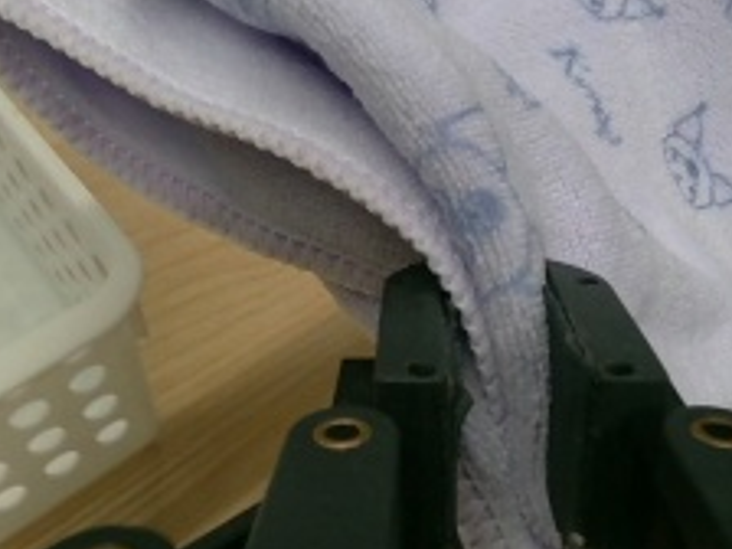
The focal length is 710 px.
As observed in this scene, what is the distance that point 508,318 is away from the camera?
9.3 centimetres

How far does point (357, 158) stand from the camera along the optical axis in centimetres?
9.1

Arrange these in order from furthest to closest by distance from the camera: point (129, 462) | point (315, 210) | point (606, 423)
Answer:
point (129, 462) > point (315, 210) > point (606, 423)

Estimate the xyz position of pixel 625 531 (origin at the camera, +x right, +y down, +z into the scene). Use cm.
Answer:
(3.0, 3.0, 7.9)

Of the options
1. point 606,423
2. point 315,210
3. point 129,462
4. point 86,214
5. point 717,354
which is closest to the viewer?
point 606,423

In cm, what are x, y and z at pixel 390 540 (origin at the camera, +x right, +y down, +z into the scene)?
(0.2, 2.1, 5.7)

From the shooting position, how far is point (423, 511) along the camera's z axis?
7.9 centimetres

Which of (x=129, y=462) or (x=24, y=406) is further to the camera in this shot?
(x=129, y=462)

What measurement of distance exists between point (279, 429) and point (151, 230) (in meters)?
0.103

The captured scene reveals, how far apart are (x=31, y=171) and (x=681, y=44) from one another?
0.175m

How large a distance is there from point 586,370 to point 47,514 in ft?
0.626

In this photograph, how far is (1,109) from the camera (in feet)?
0.666

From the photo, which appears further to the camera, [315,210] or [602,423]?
[315,210]

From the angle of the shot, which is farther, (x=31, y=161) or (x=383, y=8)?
(x=31, y=161)

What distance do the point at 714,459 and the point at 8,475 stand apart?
177 mm

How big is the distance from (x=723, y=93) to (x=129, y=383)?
0.174 meters

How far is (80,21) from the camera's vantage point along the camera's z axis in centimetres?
9.4

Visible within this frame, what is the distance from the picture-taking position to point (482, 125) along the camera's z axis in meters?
0.093

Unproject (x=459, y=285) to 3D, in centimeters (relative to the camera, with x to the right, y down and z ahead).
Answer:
(1.2, 0.2, 9.3)

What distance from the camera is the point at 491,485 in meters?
0.092

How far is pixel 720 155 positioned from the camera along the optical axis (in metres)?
0.170

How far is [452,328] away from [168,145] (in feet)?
0.180

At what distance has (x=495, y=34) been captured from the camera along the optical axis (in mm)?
157
